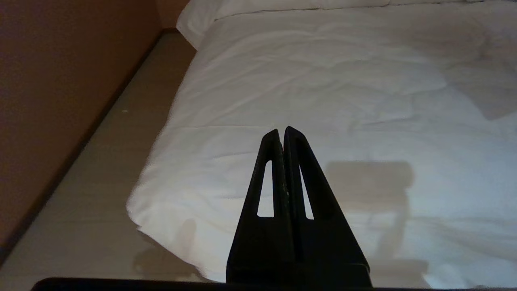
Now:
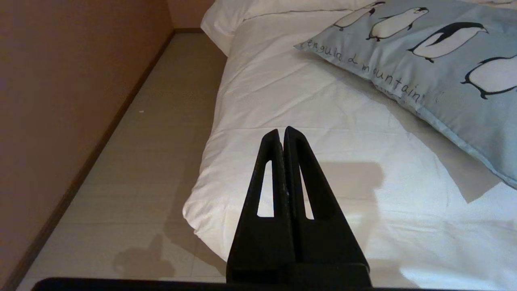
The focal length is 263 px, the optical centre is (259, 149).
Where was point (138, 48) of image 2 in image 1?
[123, 48]
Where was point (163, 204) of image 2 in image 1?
hidden
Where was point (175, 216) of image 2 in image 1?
hidden
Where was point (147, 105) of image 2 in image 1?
[130, 104]
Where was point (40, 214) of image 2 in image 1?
[13, 213]
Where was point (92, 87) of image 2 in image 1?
[71, 87]
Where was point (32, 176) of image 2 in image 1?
[5, 175]
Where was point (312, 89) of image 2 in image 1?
[265, 87]
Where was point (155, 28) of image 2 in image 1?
[141, 28]
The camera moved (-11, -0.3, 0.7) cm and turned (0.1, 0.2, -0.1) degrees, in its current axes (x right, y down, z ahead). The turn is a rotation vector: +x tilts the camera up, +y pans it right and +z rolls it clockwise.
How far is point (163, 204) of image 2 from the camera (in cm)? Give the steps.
Same point in image 1: hidden, so can't triangulate
Depth by eye ≈ 107.8 cm
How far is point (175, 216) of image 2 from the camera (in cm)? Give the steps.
Same point in image 1: hidden, so can't triangulate
Depth by eye ≈ 103.9 cm
